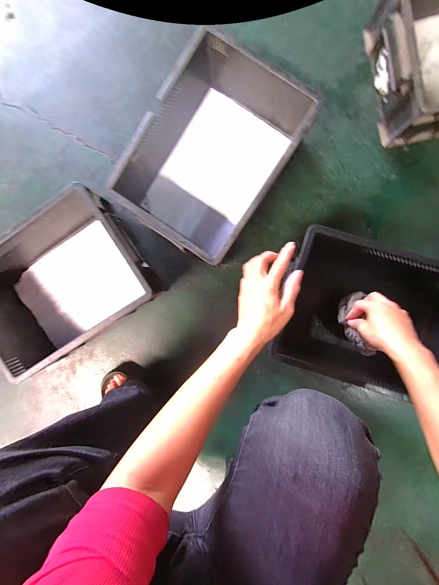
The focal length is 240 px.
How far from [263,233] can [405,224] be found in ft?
0.959

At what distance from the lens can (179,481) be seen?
0.856 ft

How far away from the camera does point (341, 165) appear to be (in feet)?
1.656

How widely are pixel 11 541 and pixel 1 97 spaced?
83.1 centimetres

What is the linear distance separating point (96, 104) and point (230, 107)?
31.1 centimetres

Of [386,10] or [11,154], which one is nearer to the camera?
[386,10]

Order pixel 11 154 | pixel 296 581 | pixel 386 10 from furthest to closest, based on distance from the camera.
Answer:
pixel 11 154 > pixel 386 10 > pixel 296 581

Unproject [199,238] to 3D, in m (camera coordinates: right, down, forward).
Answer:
(-0.045, -0.122, 0.530)

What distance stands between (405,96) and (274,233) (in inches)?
12.29

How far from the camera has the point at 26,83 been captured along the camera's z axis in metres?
0.554

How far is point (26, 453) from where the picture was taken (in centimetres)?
24.6

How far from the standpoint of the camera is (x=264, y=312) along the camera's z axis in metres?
0.314

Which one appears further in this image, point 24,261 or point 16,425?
point 16,425

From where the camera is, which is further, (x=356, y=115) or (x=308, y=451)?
(x=356, y=115)

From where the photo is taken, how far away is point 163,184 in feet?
1.699

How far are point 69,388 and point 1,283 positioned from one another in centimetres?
28.4

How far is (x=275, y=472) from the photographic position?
22.1cm

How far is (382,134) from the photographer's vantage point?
1.591 feet

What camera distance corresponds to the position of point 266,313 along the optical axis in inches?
12.31

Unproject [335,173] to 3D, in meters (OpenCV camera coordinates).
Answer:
(0.250, -0.256, 0.506)

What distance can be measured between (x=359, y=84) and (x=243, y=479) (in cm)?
72.3

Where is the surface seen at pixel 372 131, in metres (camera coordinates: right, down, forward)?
(0.321, -0.337, 0.492)

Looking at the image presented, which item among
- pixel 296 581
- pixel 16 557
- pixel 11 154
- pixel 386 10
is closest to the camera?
pixel 16 557
